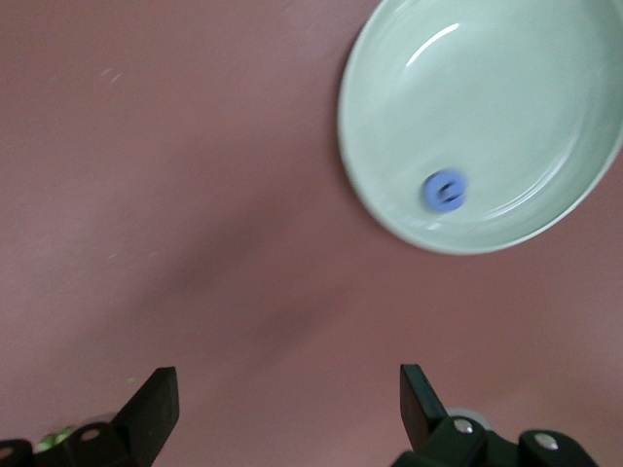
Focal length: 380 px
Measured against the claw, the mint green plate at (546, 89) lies right.
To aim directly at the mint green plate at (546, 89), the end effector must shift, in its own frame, up.
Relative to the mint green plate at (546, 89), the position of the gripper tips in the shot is lower.
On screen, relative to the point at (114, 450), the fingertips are higher.
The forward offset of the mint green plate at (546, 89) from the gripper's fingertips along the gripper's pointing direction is 4.6 in.
